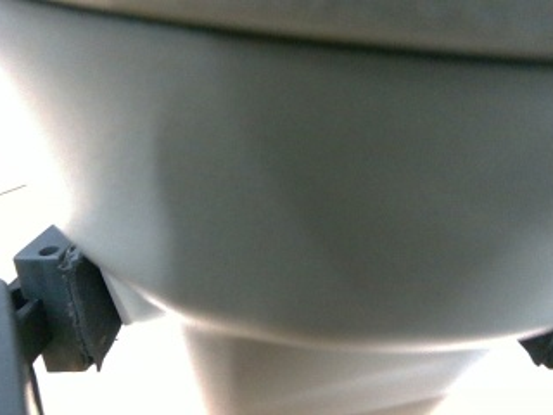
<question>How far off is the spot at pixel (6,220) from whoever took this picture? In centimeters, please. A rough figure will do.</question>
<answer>20 cm</answer>
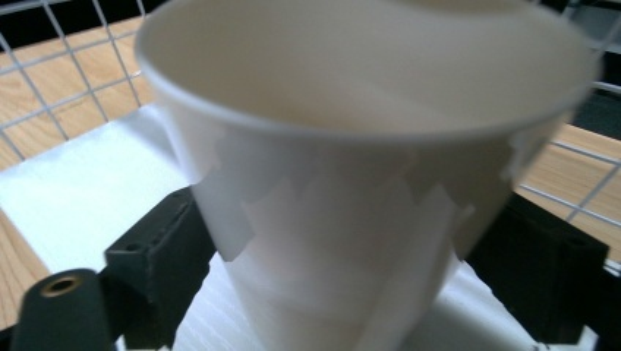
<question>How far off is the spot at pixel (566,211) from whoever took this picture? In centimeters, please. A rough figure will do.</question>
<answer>18 cm</answer>
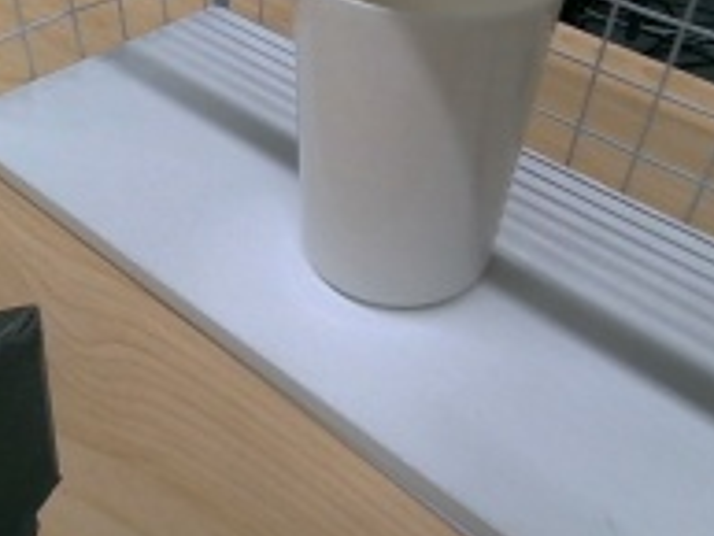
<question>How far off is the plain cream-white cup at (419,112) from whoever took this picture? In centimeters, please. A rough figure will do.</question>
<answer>21 cm</answer>
